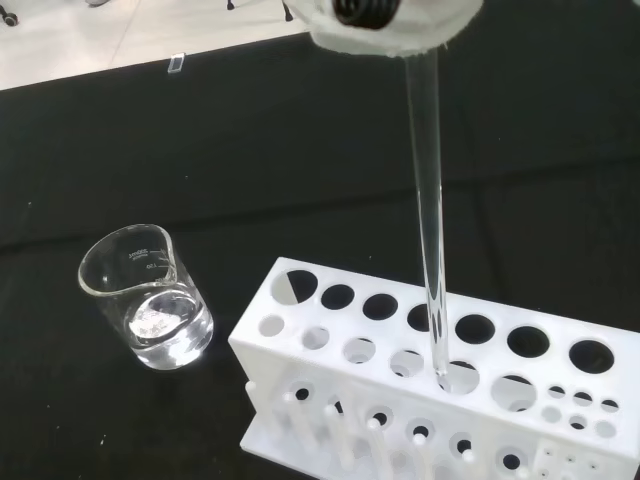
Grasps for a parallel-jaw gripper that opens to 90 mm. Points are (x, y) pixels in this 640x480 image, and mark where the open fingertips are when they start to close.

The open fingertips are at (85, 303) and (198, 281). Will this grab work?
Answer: Yes

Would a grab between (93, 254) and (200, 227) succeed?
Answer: No

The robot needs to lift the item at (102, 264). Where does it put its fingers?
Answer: [[83, 317], [194, 251]]

